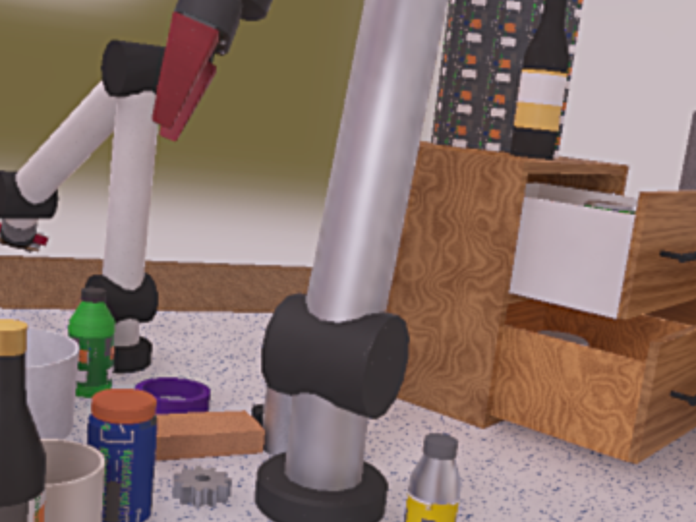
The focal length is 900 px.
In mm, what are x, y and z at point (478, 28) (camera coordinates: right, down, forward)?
(187, -334, 1304)

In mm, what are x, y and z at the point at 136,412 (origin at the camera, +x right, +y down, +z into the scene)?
(-186, 133, 777)

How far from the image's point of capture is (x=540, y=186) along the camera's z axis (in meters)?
1.424

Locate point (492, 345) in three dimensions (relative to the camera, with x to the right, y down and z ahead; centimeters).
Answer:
(18.5, 10.8, 115.0)

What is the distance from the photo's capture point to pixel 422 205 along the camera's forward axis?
120.4 centimetres

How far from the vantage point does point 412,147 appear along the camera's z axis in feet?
2.760

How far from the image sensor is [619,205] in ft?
3.740

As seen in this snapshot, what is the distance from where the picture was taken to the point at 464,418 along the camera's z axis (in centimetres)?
118.3

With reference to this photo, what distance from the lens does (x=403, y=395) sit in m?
1.245

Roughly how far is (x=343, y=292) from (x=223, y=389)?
444mm

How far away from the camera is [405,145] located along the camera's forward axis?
2.730 ft

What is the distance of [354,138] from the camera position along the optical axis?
83.0 cm

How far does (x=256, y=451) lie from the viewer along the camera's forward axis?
39.44 inches
